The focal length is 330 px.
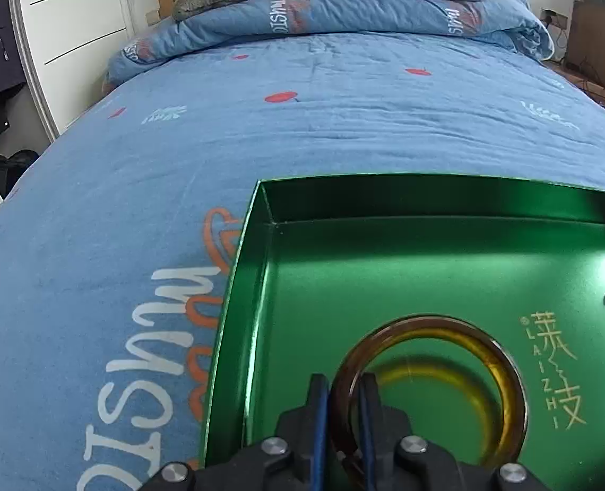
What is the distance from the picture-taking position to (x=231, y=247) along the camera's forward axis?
196 millimetres

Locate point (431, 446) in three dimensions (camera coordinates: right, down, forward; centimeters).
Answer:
(3.2, 5.1, 6.7)

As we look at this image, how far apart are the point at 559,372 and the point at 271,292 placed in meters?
0.15

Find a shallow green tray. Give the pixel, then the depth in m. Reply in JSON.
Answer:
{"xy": [455, 200], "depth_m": 0.179}

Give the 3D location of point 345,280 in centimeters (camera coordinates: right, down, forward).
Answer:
(2.2, 1.8, 16.4)

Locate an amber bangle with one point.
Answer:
[508, 391]

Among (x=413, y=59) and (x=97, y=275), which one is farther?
(x=413, y=59)

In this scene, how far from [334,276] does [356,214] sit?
4.5 cm

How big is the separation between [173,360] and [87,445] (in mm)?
70

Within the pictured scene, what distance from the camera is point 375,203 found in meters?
0.19

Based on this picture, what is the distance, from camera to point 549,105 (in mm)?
394

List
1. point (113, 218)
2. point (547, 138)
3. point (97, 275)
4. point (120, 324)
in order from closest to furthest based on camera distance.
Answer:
point (120, 324), point (97, 275), point (113, 218), point (547, 138)

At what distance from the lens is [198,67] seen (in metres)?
0.70

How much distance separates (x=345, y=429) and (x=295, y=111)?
0.33m

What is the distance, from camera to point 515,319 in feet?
0.43

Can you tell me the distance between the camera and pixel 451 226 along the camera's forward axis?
0.18m

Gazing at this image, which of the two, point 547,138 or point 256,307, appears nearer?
point 256,307

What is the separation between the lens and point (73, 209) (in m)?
0.29

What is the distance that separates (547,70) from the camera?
66.6cm
